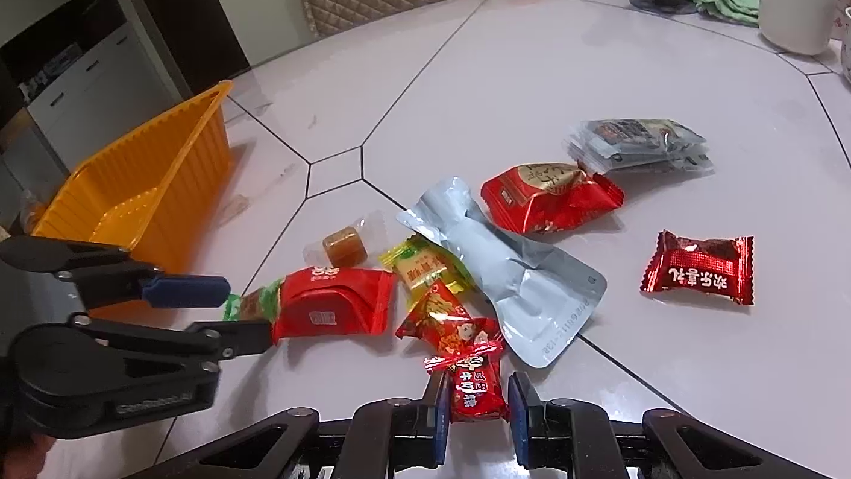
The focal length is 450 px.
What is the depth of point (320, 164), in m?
0.336
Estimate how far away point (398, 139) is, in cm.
33.3
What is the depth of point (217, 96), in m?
0.326
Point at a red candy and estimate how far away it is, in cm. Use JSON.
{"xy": [474, 373], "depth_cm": 13.9}
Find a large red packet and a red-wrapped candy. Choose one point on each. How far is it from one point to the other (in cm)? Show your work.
Large red packet: at (320, 302), depth ≈ 21.3 cm
Red-wrapped candy: at (719, 266), depth ≈ 19.2 cm
Gap across the image ≈ 19.2 cm
Depth gap = 21.3 − 19.2 = 2.1 cm
Distance = √(gap across the image² + depth gap²) = √(19.2² + 2.1²) = 19.3 cm
